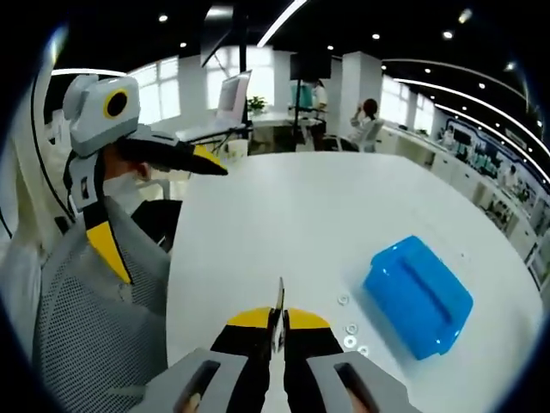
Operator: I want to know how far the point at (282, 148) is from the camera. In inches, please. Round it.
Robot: approximately 97 in
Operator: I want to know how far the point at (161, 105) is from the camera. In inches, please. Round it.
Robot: approximately 126 in
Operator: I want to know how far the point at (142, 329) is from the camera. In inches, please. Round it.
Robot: approximately 6 in
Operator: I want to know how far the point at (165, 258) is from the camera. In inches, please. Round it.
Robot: approximately 11 in
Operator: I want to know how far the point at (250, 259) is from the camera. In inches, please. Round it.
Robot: approximately 11 in
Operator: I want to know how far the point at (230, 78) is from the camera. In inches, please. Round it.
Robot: approximately 26 in
